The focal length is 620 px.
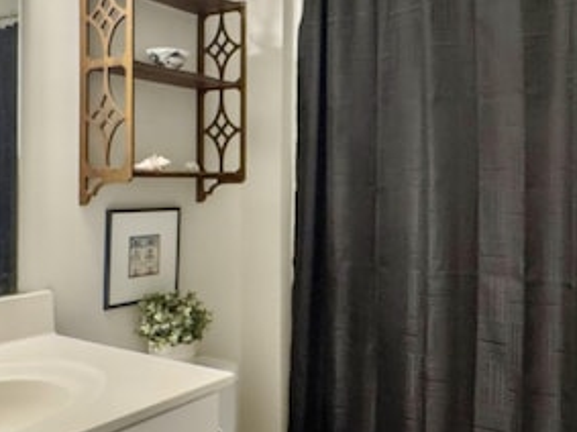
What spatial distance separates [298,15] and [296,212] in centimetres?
60

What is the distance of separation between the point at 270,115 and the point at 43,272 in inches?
30.8

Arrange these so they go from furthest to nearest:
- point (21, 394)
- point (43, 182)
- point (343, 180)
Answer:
1. point (343, 180)
2. point (43, 182)
3. point (21, 394)

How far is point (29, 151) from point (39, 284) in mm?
302

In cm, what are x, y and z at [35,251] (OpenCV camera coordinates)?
(-56, 8, 145)

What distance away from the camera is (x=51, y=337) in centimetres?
144

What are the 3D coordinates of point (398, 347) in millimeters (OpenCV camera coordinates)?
(313, 365, 1722)

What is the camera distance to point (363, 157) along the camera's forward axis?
1.76 meters

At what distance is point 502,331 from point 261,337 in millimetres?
750

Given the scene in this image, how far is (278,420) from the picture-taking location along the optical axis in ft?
6.28

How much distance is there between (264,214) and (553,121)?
2.92ft

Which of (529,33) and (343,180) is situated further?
(343,180)

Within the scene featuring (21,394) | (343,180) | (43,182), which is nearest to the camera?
(21,394)

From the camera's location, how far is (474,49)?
1.57 metres

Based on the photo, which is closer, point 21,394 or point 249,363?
point 21,394

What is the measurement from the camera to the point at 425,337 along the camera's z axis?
165cm

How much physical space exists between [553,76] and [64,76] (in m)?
1.17

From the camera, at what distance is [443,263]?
5.30 ft

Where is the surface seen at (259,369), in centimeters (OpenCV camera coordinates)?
(-8, 47, 195)

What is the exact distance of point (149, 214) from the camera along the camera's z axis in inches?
67.2

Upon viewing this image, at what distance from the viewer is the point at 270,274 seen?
1.91 meters

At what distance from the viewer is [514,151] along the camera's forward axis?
1.49 meters
